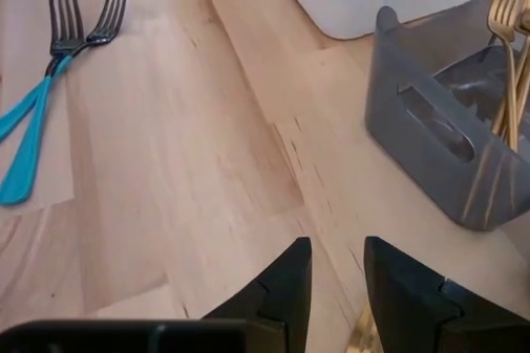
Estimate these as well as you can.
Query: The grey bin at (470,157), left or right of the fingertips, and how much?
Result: 7.9 centimeters right.
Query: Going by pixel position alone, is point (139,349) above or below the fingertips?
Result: Below.
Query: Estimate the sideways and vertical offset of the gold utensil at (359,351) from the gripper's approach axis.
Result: 1.5 centimeters right, 8.7 centimeters down.
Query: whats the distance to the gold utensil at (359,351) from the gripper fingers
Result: 9.8 centimeters.
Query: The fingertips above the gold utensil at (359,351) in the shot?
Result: Yes.
